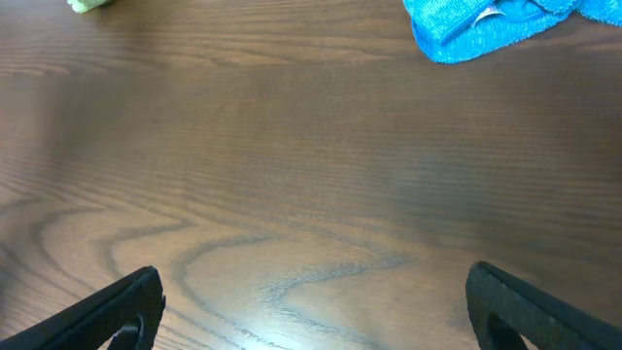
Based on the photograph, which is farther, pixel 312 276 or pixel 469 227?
pixel 312 276

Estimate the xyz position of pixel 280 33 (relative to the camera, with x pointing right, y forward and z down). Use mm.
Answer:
(-30, 344, -153)

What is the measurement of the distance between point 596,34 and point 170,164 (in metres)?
0.387

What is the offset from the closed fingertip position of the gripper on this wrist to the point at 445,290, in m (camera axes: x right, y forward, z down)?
(0.093, 0.118, 0.044)

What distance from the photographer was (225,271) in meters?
0.265

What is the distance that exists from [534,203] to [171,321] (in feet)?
0.965

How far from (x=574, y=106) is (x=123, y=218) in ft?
1.330

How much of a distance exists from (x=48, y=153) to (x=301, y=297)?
14.86 inches

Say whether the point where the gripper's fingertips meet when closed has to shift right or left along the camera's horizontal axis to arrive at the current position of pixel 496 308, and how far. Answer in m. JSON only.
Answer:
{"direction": "right", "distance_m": 0.045}

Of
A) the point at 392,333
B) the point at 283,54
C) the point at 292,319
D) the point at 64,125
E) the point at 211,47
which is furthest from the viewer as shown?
the point at 64,125

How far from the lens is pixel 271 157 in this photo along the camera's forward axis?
0.292m

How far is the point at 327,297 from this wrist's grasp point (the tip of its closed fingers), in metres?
0.151

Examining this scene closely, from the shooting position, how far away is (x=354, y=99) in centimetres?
28.7

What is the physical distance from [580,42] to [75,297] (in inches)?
19.51

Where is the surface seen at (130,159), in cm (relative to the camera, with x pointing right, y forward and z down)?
(-19.6, 34.6, -1.5)

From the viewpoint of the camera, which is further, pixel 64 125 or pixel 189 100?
pixel 64 125

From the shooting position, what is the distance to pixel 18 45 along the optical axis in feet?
1.689

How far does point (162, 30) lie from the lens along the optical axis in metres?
0.411

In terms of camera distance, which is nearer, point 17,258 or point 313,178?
point 313,178

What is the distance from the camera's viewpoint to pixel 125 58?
0.414 metres

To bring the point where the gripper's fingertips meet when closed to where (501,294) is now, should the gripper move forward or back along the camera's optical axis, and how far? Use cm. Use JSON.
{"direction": "back", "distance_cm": 2.1}

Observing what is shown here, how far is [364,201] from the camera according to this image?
25.1cm

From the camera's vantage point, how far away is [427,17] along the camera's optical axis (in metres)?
0.262

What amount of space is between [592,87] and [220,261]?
31.9 centimetres

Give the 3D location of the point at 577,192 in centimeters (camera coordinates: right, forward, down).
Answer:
(18.1, 20.9, 1.3)

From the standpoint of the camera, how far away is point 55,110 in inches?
16.54

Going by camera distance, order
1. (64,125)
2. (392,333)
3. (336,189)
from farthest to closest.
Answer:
(64,125)
(336,189)
(392,333)
